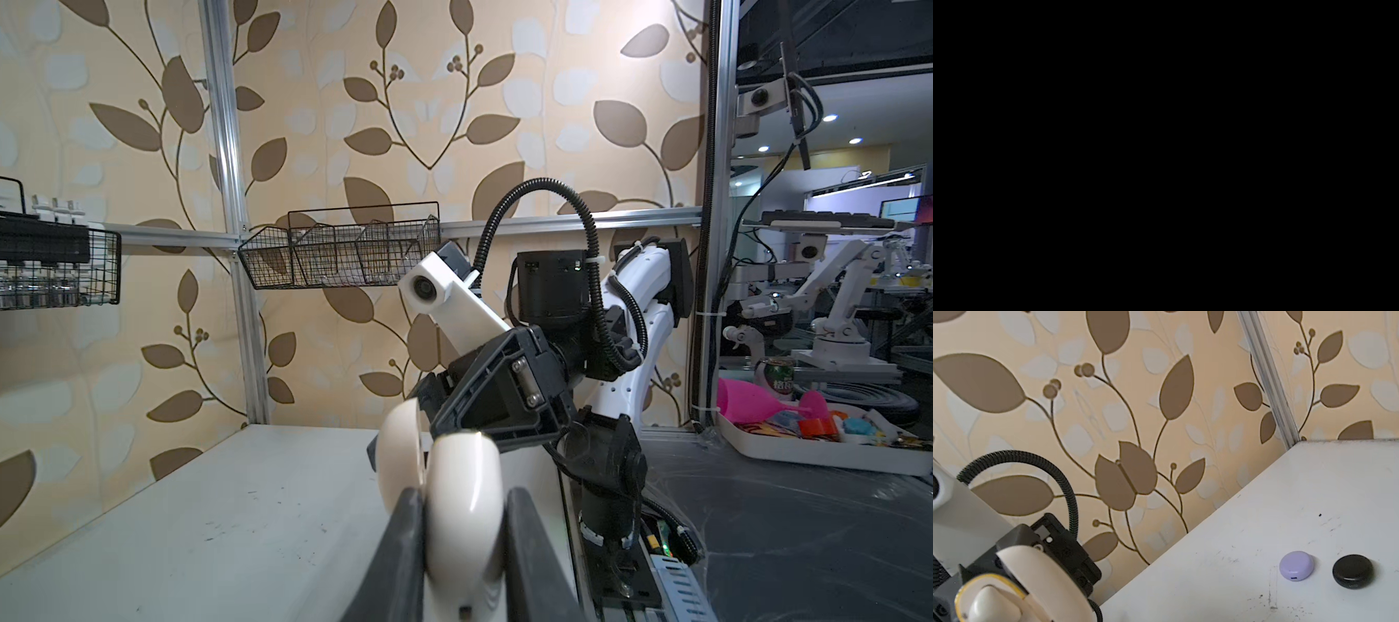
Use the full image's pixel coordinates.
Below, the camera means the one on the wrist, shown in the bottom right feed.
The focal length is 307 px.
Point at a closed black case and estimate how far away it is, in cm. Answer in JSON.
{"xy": [1353, 570], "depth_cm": 39.9}
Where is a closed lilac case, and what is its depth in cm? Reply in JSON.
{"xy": [1297, 566], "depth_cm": 45.6}
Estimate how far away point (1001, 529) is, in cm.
22.9
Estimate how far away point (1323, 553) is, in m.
0.475
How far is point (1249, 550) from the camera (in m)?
0.571
